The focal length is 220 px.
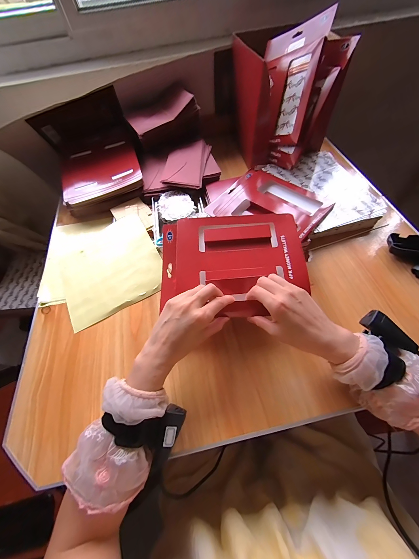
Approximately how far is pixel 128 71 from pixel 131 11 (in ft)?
0.42

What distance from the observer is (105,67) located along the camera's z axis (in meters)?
0.62

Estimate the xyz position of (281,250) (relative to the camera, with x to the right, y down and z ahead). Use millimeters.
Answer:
(130, -52, 409)

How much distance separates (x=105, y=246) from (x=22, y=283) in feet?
1.80

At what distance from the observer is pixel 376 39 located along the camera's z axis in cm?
105.2

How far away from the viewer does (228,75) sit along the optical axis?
0.64 m

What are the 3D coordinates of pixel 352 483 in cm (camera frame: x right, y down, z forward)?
(25.9, 36.9, 40.7)

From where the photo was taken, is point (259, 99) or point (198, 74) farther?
point (198, 74)

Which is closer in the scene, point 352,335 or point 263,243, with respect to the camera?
point 352,335

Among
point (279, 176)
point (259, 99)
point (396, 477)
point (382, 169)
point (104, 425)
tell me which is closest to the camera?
point (104, 425)

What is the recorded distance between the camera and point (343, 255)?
481 mm

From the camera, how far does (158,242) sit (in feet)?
1.61

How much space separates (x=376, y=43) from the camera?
41.91 inches

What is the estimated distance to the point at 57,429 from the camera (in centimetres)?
35.2

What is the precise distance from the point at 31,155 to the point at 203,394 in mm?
792

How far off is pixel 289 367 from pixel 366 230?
1.228ft

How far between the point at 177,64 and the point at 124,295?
0.65 metres

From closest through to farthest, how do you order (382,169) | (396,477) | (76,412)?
(76,412)
(396,477)
(382,169)

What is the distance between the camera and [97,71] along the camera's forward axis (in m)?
0.62

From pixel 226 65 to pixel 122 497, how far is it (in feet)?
3.07

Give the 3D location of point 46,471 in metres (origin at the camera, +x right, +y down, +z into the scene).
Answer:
(-0.235, 0.278, 0.325)

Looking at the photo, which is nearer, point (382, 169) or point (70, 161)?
point (70, 161)

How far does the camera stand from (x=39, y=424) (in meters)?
0.36
